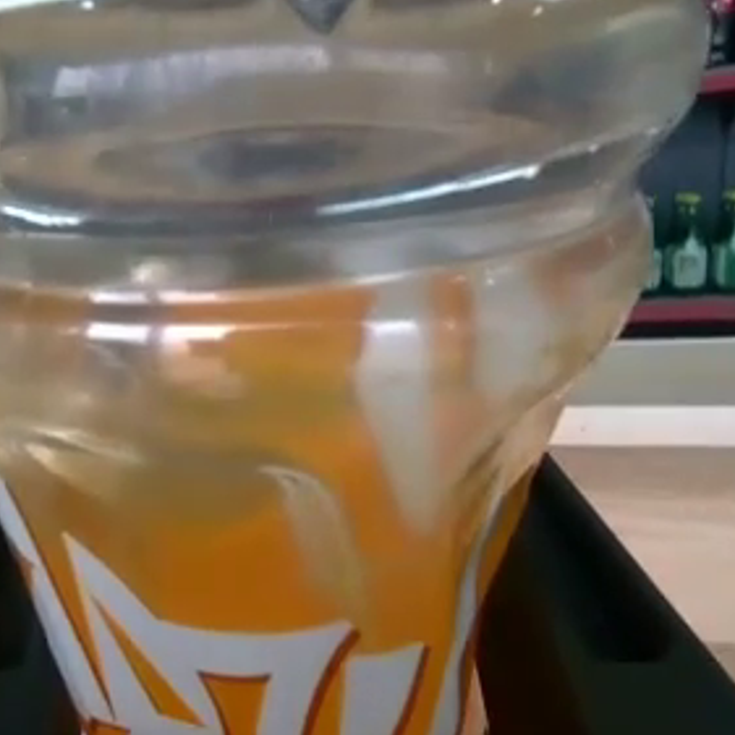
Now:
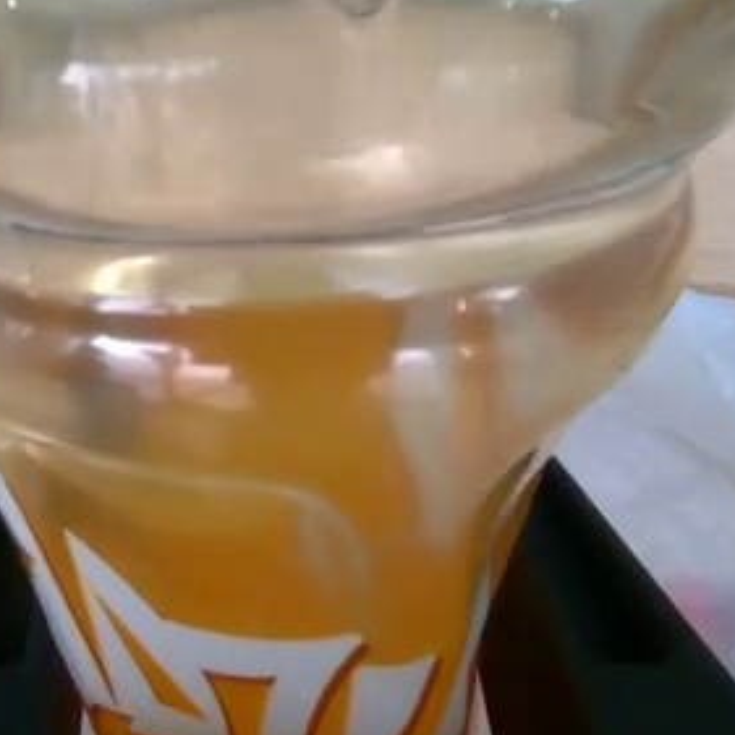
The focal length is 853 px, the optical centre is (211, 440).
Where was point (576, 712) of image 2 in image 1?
on the gripper
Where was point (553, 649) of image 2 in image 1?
on the gripper
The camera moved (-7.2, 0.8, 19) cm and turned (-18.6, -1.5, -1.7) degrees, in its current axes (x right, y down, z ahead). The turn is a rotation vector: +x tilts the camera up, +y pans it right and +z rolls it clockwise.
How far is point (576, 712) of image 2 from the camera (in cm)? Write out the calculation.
Match in image 1: it moves with the camera, so can't triangulate
Estimated depth ≈ 7.2 cm
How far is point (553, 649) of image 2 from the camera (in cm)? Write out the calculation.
Match in image 1: it moves with the camera, so can't triangulate
Estimated depth ≈ 7.9 cm
